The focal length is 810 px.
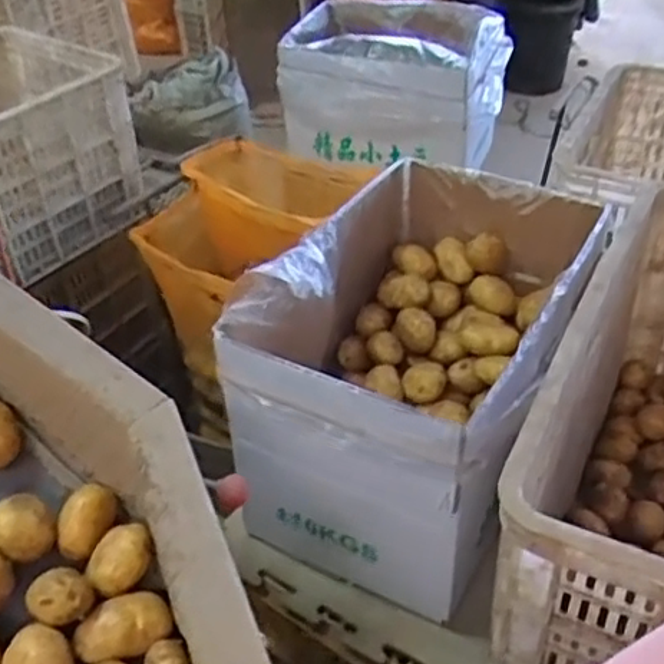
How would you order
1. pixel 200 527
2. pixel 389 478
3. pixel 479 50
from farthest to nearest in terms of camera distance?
pixel 479 50 → pixel 389 478 → pixel 200 527

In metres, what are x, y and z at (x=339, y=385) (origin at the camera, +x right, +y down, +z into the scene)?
(0.006, 0.045, 0.693)

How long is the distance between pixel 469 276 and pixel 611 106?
414mm

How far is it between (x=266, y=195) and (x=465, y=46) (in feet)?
1.742

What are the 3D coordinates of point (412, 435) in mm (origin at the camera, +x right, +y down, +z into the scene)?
(66, 85, 678)

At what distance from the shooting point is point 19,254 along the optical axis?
136.5 cm

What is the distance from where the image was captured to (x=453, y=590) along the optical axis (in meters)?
0.798

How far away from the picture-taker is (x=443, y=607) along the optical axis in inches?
32.39

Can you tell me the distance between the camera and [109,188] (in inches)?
58.52

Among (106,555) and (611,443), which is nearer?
(106,555)

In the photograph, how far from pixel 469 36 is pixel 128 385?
1350mm

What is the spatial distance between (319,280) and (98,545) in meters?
0.356

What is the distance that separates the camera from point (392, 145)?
1717mm

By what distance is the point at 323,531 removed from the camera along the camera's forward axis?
2.793 ft

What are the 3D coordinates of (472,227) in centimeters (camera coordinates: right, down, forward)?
(18.0, -13.4, 104.1)

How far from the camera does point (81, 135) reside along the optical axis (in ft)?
4.510

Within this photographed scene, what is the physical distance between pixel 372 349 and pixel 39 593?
0.511 meters

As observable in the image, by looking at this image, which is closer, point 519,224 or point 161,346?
point 519,224

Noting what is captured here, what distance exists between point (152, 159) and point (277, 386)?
132.6 centimetres

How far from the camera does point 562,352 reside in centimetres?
68.2

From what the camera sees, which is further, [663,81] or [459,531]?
[663,81]

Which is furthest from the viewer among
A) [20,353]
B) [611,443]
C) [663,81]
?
[663,81]

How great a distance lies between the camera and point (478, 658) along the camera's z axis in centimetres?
80.4
